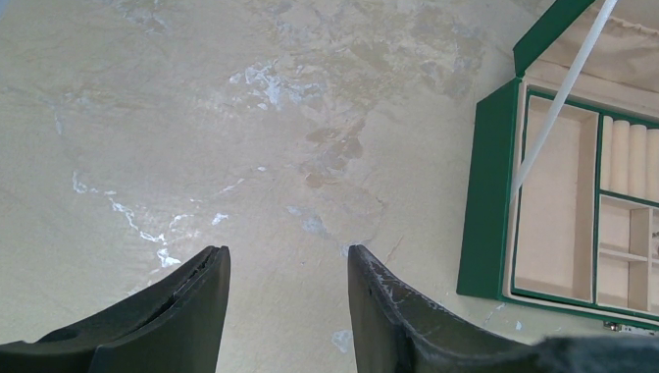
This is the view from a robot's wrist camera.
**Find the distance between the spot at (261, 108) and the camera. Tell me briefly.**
34.6 centimeters from the camera.

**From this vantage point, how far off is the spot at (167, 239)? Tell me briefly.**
Somewhere near 31.4 centimeters.

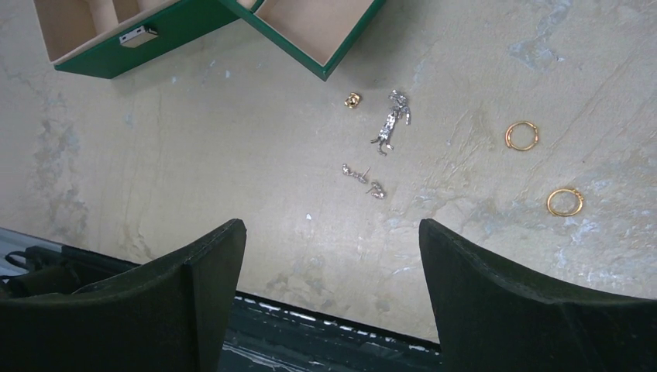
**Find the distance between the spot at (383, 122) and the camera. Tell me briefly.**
28.8 centimeters from the camera.

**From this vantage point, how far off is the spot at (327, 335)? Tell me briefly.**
Somewhere near 33.6 centimeters.

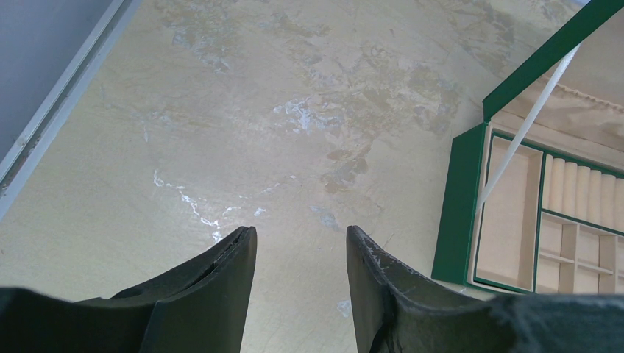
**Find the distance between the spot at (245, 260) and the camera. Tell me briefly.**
12.1 centimeters from the camera.

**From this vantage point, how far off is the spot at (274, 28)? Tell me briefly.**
Somewhere near 37.6 centimeters.

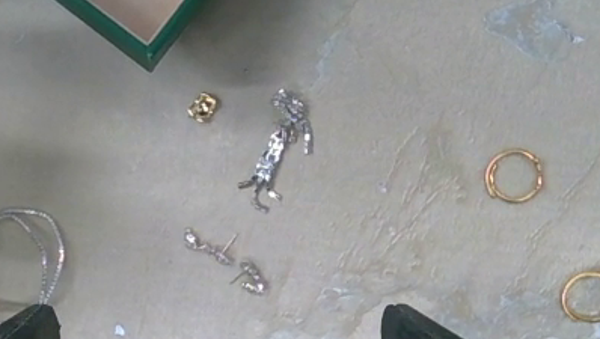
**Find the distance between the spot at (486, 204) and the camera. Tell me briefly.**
28.5 centimeters from the camera.

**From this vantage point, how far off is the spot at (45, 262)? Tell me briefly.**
Somewhere near 31.5 centimeters.

